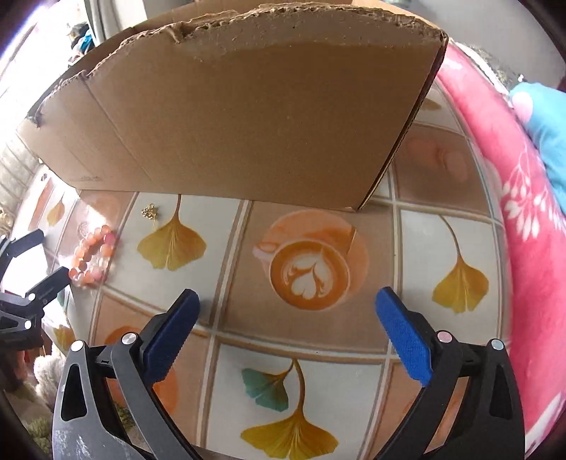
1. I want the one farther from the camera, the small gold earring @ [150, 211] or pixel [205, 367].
The small gold earring @ [150, 211]
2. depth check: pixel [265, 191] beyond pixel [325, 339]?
Yep
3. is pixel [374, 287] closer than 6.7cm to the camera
Nope
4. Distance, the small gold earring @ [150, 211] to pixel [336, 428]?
17.8cm
